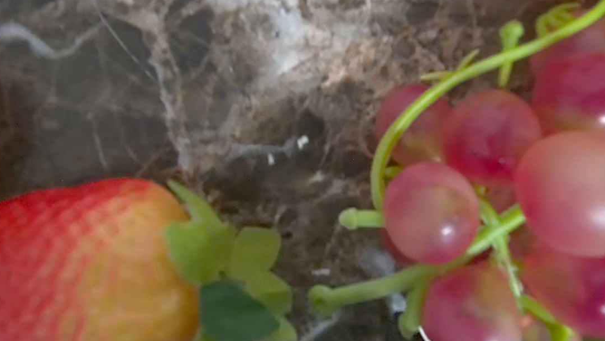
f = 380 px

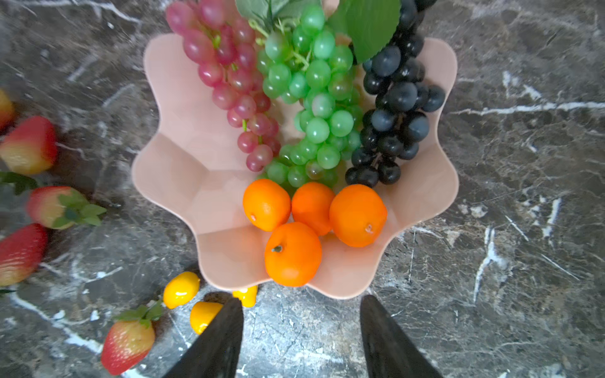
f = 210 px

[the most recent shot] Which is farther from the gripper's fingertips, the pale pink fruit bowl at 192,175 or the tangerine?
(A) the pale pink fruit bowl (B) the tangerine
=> A
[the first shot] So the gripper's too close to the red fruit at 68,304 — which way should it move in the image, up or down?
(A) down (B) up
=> A
